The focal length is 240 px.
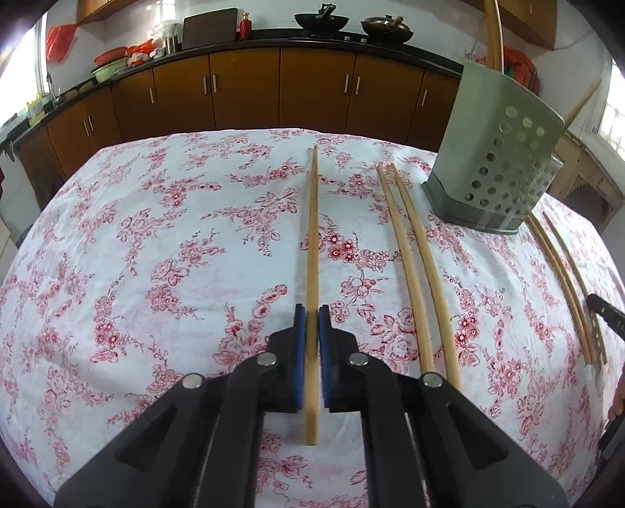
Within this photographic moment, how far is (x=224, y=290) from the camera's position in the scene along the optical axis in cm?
13.5

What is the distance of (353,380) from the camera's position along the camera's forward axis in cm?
7.4

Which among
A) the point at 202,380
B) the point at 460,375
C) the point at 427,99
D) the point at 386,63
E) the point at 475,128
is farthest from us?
the point at 427,99

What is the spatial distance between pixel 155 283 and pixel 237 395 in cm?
10.9

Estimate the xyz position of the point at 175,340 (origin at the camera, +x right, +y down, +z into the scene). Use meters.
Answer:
(-0.075, 0.047, 0.111)

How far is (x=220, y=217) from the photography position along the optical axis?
17.3 centimetres

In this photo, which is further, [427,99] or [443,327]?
[427,99]

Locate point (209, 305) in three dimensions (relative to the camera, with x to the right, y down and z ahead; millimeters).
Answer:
(-59, 29, 128)

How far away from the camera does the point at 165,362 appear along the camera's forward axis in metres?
0.10

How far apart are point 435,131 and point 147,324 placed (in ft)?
5.09

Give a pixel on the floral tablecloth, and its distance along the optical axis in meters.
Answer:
(156,254), 0.146 meters

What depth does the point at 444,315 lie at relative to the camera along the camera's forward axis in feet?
0.43

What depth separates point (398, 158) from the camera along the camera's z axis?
258 mm

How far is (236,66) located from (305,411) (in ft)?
4.51

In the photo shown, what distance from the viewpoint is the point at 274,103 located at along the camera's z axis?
1.09 meters

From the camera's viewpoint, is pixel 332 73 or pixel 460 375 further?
pixel 332 73

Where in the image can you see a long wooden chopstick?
(312,234)

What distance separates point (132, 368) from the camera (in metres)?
0.10

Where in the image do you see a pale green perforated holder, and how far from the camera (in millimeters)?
[496, 156], 135 millimeters

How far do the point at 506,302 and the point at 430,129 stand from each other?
139.2 centimetres
